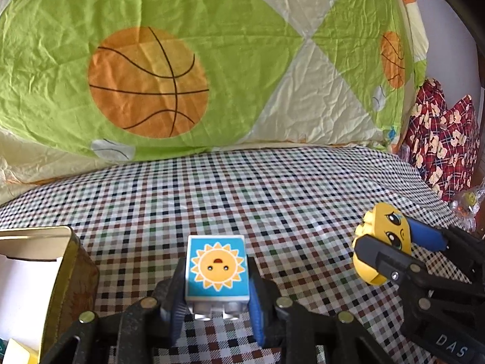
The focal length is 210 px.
For grasp planning: is the width of the white sun block at [217, 267] less than 0.6 inches?
(1) Yes
(2) No
2

So in this shot, is the white sun block at [217, 267] right or left of the checked cloth at [298, 205]?
(1) right
(2) left
2

The checked cloth at [298, 205] is the target. Does the white sun block at [217, 267] need to go farther from the camera or closer to it to reach it? Select one.
(1) closer
(2) farther
2

